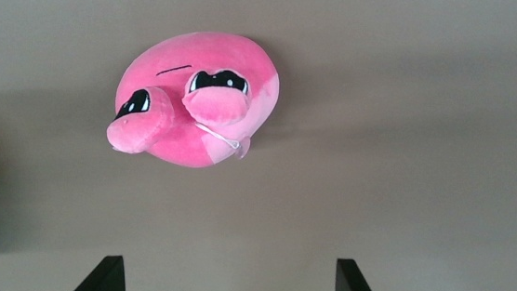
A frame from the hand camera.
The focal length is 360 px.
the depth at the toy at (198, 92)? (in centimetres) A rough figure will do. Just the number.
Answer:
29
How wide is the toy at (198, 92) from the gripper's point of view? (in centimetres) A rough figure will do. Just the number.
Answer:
16
